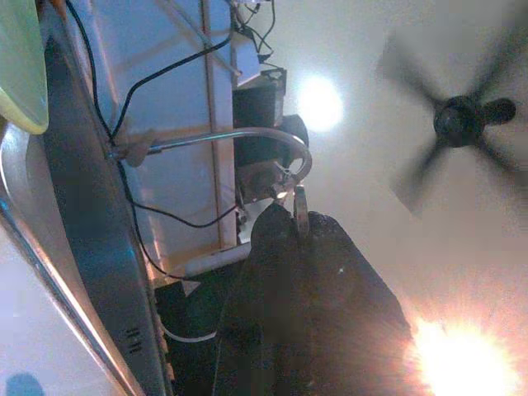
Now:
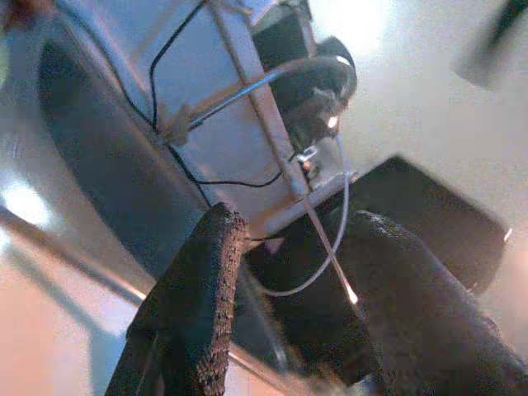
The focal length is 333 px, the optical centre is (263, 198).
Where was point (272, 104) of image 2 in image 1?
[230, 156]
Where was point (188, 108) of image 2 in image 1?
[154, 134]
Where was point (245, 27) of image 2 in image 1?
[230, 84]
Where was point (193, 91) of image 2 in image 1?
[162, 119]
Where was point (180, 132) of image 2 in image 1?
[137, 154]
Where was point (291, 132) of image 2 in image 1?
[238, 185]
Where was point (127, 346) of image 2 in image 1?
on the gripper
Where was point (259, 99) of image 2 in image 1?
[220, 148]
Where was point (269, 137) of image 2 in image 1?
[217, 183]
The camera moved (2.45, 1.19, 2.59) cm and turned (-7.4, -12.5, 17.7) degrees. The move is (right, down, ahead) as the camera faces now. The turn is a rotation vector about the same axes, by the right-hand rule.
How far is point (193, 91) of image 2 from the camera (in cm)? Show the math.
Same point in image 1: (162, 119)
Lens distortion: small
Corrected for the turn = (162, 119) rotated by (7.4, 12.5, -17.7) degrees = (209, 101)
Shift in x = 209 − 193 = 16 px
Pixels from centre = 209 − 263 = -54 px
Depth = (focal length × move right − pixels from centre × move ahead) / shift = (333 × 2.45 − (-54) × 2.59) / 16 = (815.85 − (-139.86)) / 16 = 955.71 / 16 = 59.7 cm
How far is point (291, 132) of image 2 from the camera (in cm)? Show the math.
Same point in image 1: (238, 185)
Lens distortion: small
Corrected for the turn = (238, 185) rotated by (7.4, 12.5, -17.7) degrees = (301, 139)
Shift in x = 301 − 291 = 10 px
Pixels from centre = 301 − 263 = 38 px
Depth = (focal length × move right − pixels from centre × move ahead) / shift = (333 × 2.45 − 38 × 2.59) / 10 = (815.85 − 98.42) / 10 = 717.43 / 10 = 71.7 cm
